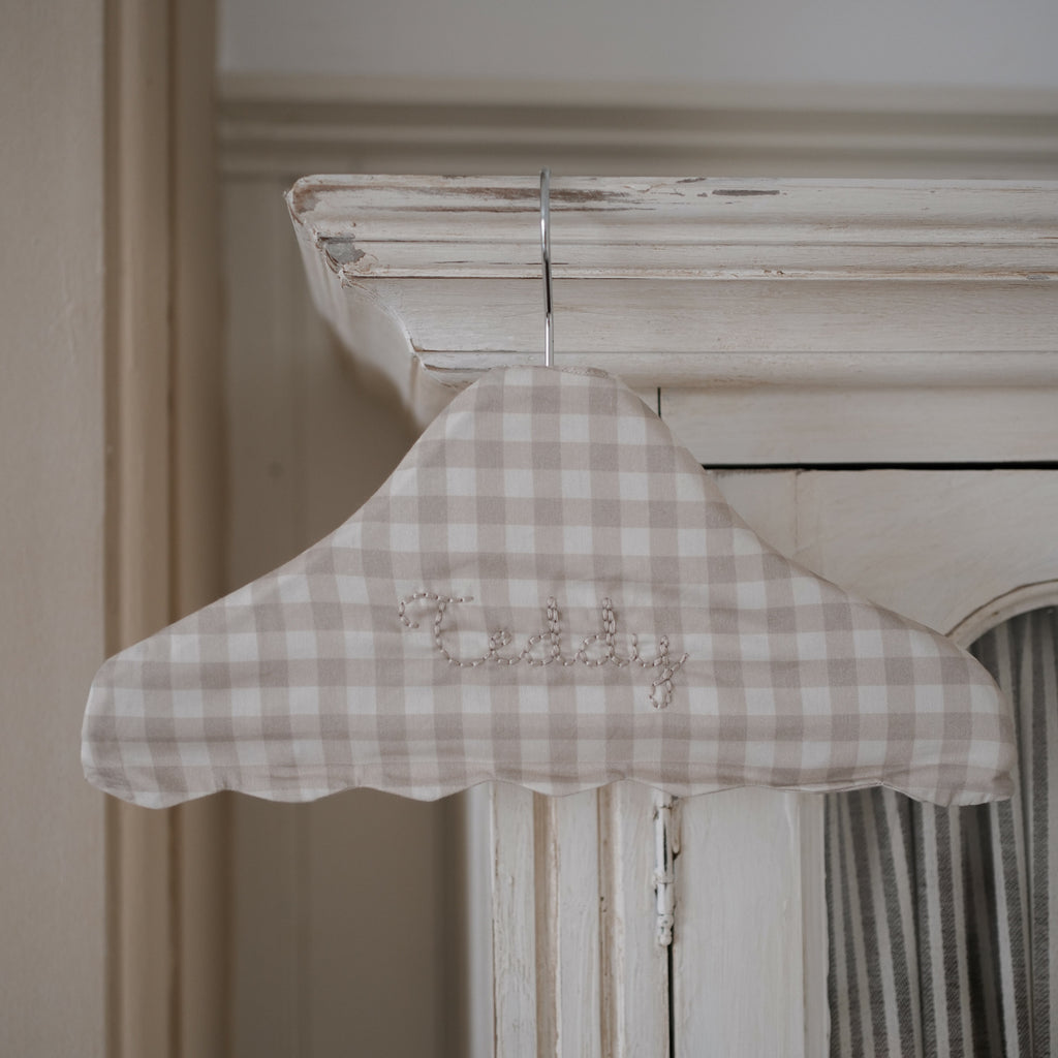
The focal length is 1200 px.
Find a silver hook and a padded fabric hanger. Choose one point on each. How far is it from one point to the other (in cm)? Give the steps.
Silver hook: at (546, 262), depth ≈ 39.9 cm
Padded fabric hanger: at (547, 641), depth ≈ 38.2 cm
Gap in the image plane ≈ 12.4 cm
Depth gap = 39.9 - 38.2 = 1.7 cm
Total distance = √(gap in the image plane² + depth gap²) = √(12.4² + 1.7²) = 12.5 cm
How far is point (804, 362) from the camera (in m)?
0.431
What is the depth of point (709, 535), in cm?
38.1
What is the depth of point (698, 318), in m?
0.423
